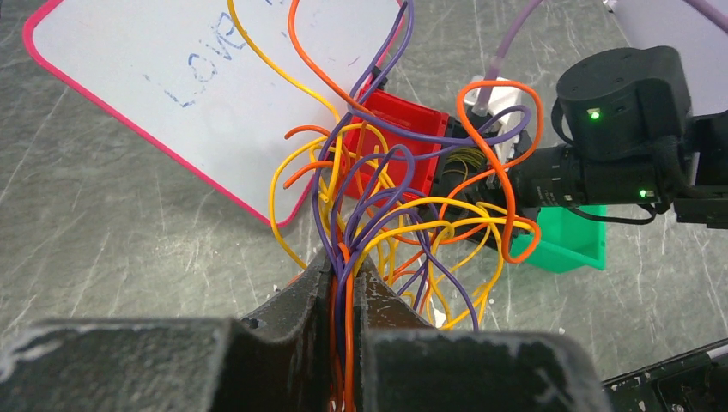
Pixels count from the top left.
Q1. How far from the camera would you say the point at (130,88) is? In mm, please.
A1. 310 mm from the camera.

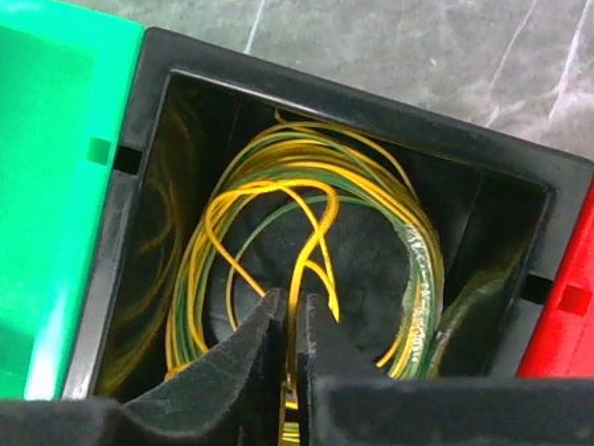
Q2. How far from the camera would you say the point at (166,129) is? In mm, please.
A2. 158 mm from the camera.

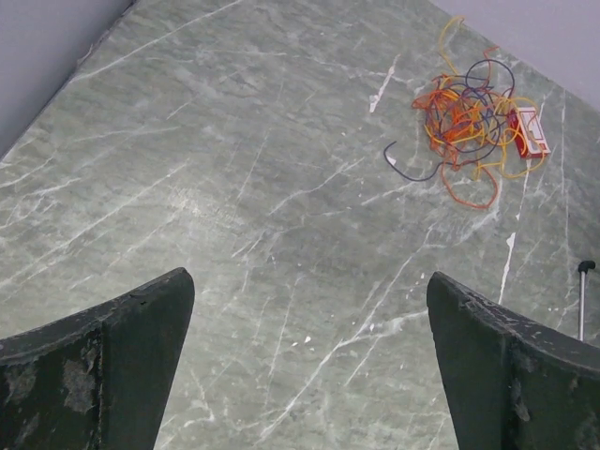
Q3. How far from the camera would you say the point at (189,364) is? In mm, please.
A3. 351 mm from the camera.

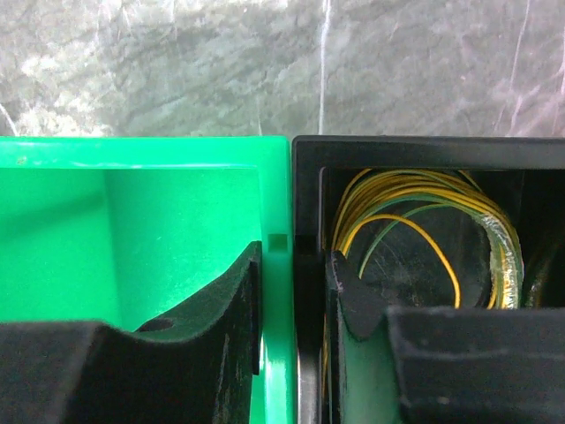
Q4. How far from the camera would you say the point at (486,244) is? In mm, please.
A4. 191 mm from the camera.

